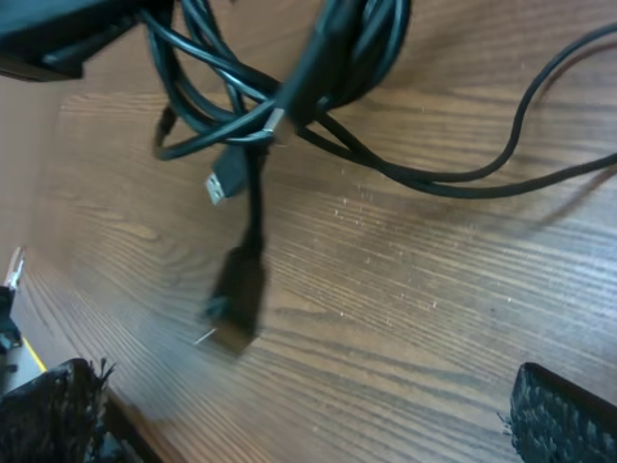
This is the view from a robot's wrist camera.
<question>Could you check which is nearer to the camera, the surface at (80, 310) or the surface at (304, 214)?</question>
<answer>the surface at (304, 214)</answer>
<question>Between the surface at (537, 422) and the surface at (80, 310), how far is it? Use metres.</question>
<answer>approximately 0.618 metres</answer>
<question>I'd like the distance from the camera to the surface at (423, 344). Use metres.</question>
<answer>approximately 0.249 metres</answer>
